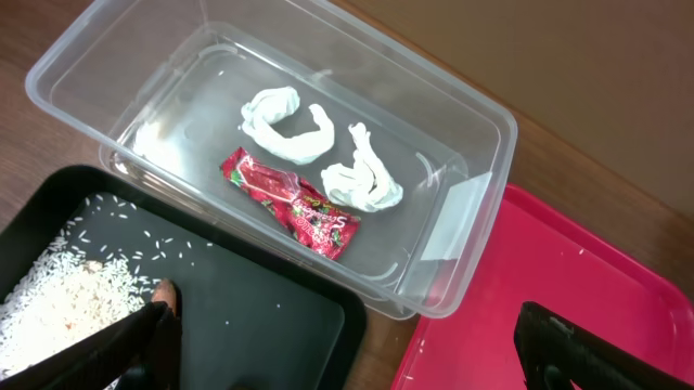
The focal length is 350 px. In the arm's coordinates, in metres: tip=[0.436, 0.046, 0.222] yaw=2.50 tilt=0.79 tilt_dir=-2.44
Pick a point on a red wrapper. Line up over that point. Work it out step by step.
Red wrapper: at (321, 226)
Going straight down, the gripper lands at: (286, 311)
Gap right in the picture ≈ 0.027 m
Gap up in the picture ≈ 0.075 m
Picture right, in the arm's axes = (cos(yaw), sin(yaw)) = (cos(2.50), sin(2.50)) = (-0.801, 0.598)
Picture up, in the arm's axes = (-sin(yaw), cos(yaw)) = (-0.598, -0.801)
Move = gap right × picture right + gap up × picture up = 0.027 × (-0.801, 0.598) + 0.075 × (-0.598, -0.801) = (-0.066, -0.044) m
Target = tip + move = (0.436, 0.046) + (-0.066, -0.044) = (0.370, 0.002) m
Distance to move = √((-0.066)² + (-0.044)²) = 0.079 m
Lined up already (within 0.02 m)? 0.079 ≥ 0.02, so no
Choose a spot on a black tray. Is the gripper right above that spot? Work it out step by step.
Black tray: at (287, 340)
Going straight down, the gripper lands at: (286, 311)
Gap right in the picture ≈ 0.002 m
Gap up in the picture ≈ -0.023 m
Picture right, in the arm's axes = (cos(yaw), sin(yaw)) = (cos(2.50), sin(2.50)) = (-0.801, 0.598)
Picture up, in the arm's axes = (-sin(yaw), cos(yaw)) = (-0.598, -0.801)
Move = gap right × picture right + gap up × picture up = 0.002 × (-0.801, 0.598) + (-0.023) × (-0.598, -0.801) = (0.012, 0.020) m
Target = tip + move = (0.436, 0.046) + (0.012, 0.020) = (0.448, 0.066) m
Distance to move = √(0.012² + 0.020²) = 0.023 m
Lined up (within 0.02 m)? 0.023 ≥ 0.02, so no
